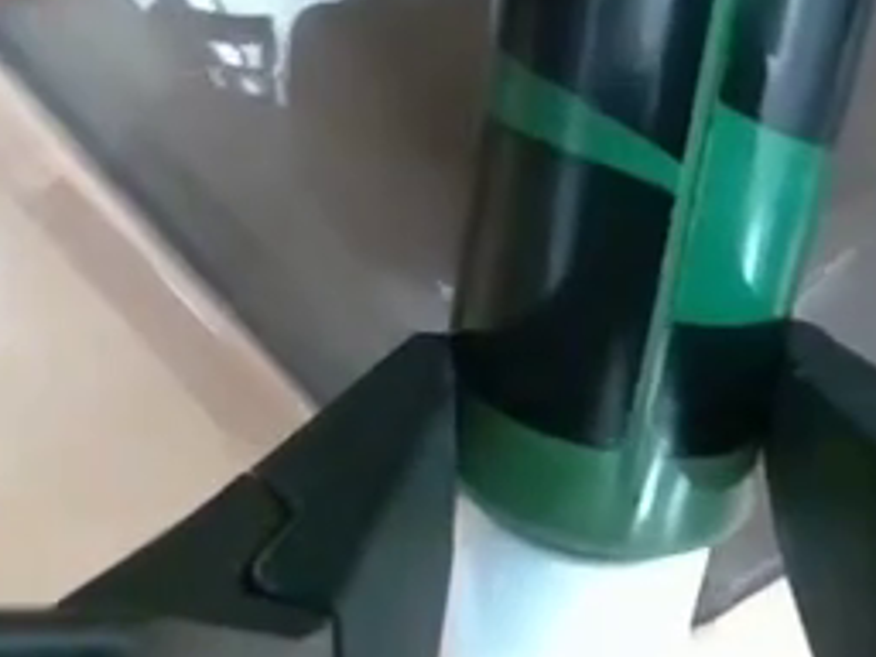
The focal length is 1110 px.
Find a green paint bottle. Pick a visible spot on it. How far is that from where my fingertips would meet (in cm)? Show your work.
Where the fingertips would meet: at (629, 372), depth ≈ 10.9 cm
Green paint bottle: at (668, 179), depth ≈ 9.0 cm
Ahead = object depth - fingertip depth = 9.0 - 10.9 = -1.9 cm
Right of the fingertips ≈ 0.1 cm
Down from the fingertips ≈ -1.9 cm
Distance = √(ahead² + right² + down²) = √((-1.9)² + 0.1² + (-1.9)²) = 2.7 cm
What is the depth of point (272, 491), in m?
0.07
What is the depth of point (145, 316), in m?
0.13
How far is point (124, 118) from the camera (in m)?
0.13
